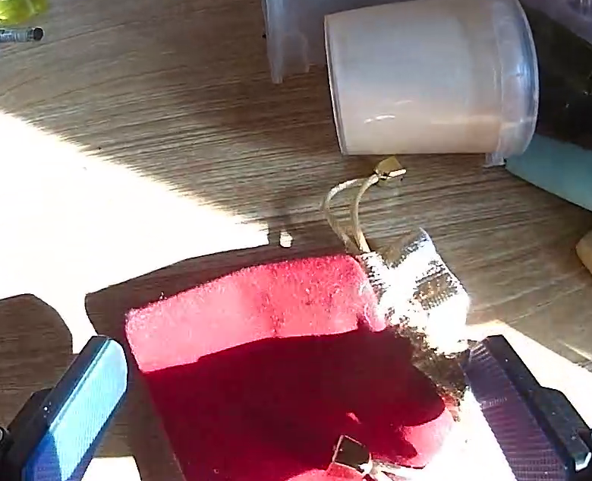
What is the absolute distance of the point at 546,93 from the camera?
16.3 centimetres

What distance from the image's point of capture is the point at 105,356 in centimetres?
10.1

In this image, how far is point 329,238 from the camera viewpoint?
0.524 feet

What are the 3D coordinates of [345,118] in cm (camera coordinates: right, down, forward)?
(1.6, -3.9, 14.5)

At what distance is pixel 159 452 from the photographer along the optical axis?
0.122m

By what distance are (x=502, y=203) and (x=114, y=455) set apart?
0.524ft

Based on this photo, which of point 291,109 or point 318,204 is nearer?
point 318,204

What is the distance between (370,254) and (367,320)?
0.023 m

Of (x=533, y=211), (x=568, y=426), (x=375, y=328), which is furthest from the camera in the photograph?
(x=533, y=211)

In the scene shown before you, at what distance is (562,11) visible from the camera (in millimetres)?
184

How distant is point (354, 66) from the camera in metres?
0.137

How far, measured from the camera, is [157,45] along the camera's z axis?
0.224 metres

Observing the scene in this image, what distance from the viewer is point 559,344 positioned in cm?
13.5

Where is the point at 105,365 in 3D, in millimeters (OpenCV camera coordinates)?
(-45, 30, 101)

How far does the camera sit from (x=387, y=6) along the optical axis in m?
0.145

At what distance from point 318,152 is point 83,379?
0.406 ft

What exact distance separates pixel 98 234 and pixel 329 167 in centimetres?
9.1

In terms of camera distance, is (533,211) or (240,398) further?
(533,211)

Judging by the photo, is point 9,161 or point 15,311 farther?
point 9,161

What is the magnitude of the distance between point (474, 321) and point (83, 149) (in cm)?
17.0

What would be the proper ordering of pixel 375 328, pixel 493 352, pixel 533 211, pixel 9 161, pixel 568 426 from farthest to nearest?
pixel 9 161
pixel 533 211
pixel 375 328
pixel 493 352
pixel 568 426

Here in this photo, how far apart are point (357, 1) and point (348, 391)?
5.90 inches

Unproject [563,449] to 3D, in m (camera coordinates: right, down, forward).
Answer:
(0.047, 0.038, 0.067)
